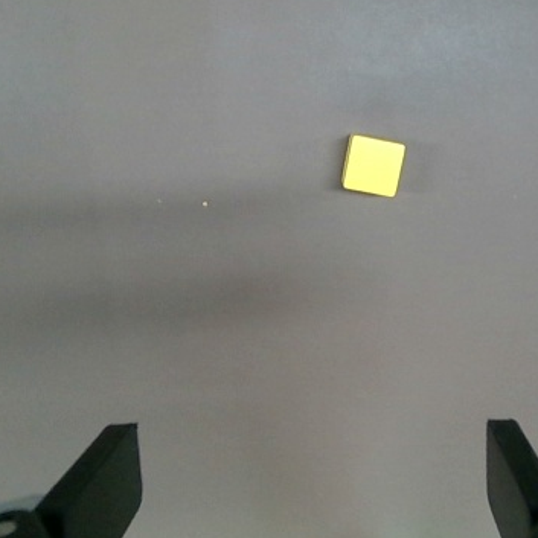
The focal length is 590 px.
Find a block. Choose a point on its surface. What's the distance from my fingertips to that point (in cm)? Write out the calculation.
Where the fingertips would meet: at (314, 432), depth ≈ 16.4 cm
Block: at (372, 166), depth ≈ 55.7 cm
Forward = object depth − fingertip depth = 55.7 − 16.4 = 39.3 cm
Right of the fingertips ≈ 2.9 cm
Down from the fingertips ≈ -10.7 cm
Total distance = √(forward² + right² + down²) = √(39.3² + 2.9² + (-10.7)²) = 40.8 cm
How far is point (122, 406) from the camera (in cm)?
62.4
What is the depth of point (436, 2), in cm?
55.5
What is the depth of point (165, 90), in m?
0.56
